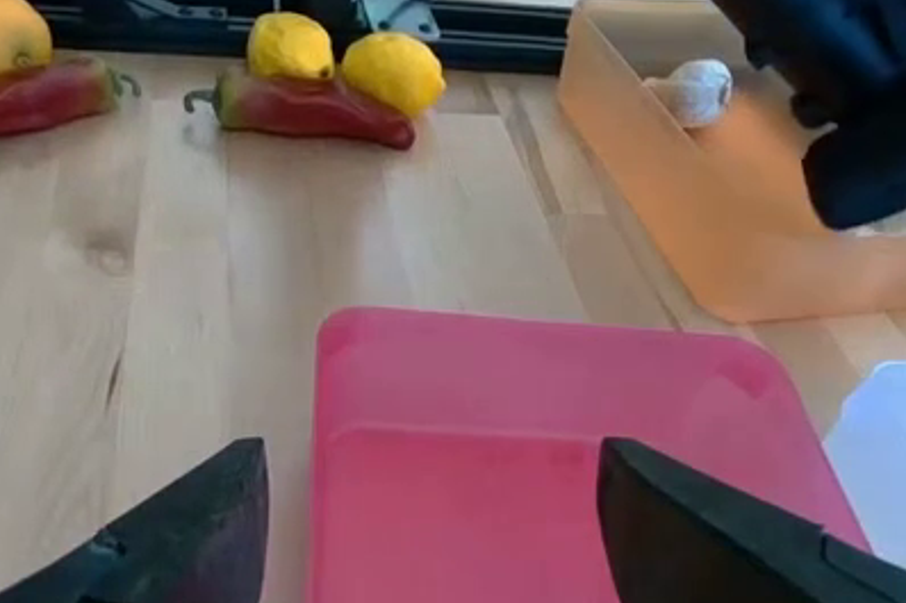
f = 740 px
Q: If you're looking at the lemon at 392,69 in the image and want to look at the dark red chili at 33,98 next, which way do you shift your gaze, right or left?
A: Left
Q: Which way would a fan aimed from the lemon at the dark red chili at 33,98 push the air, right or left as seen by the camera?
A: Left
